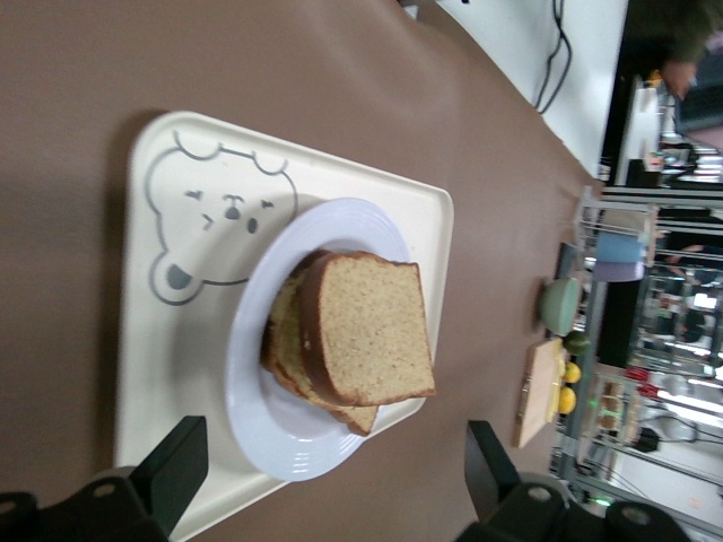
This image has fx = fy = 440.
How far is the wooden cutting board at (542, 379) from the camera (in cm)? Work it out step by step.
Physical span ≈ 23.9 cm
Edges: (532, 437), (549, 340)
Span in pixels = √((549 - 532)² + (437 - 340)²) = 98 px
Distance from the camera = focal length × physical span / span in pixels = 440 × 23.9 / 98 = 107.3 cm
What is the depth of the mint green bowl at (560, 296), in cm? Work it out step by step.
Physical span ≈ 11.8 cm
Edges: (554, 332), (562, 279)
Span in pixels = √((562 - 554)² + (332 - 279)²) = 54 px
Distance from the camera = focal length × physical span / span in pixels = 440 × 11.8 / 54 = 96.1 cm
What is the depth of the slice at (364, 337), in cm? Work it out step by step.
Physical span ≈ 10.7 cm
Edges: (353, 253), (373, 405)
Span in pixels = √((373 - 353)² + (405 - 253)²) = 153 px
Distance from the camera = focal length × physical span / span in pixels = 440 × 10.7 / 153 = 30.8 cm
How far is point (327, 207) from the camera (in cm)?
31.1
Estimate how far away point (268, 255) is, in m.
0.271
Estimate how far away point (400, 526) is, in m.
0.561
